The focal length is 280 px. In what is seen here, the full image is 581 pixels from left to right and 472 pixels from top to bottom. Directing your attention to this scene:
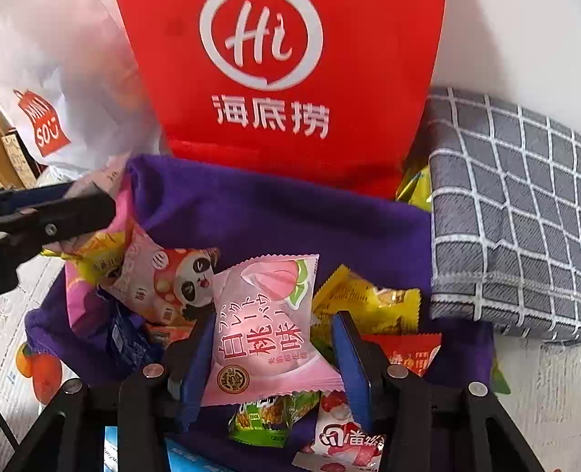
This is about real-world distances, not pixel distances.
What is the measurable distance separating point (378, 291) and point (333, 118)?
12.1cm

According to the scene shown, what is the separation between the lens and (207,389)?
0.289 feet

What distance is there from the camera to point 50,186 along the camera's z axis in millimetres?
119

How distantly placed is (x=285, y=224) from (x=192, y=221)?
3.42 inches

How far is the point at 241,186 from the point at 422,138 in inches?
6.87

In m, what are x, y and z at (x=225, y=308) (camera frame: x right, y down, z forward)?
(-0.026, 0.029, 0.108)

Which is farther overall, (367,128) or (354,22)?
(367,128)

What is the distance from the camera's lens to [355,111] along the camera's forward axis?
0.583 feet

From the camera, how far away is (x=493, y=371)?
6.42 inches

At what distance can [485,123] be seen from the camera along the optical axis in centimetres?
21.6

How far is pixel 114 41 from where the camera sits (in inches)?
7.49

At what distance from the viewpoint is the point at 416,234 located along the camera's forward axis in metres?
0.21

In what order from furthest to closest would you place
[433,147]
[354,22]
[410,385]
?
[433,147]
[354,22]
[410,385]

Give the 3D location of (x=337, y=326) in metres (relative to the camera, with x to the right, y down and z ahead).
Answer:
(0.019, 0.035, 0.106)

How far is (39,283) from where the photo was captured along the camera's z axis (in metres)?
0.21

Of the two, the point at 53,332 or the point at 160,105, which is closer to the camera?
the point at 53,332

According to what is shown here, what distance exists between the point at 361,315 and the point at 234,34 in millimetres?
193

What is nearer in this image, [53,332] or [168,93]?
[53,332]

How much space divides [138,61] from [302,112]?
0.477ft

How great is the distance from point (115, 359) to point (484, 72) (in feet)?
1.39

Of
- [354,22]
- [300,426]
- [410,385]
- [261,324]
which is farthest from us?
[300,426]

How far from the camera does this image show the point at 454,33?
7.29 inches

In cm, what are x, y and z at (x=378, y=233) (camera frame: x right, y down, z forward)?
(7.3, -0.2, 22.5)
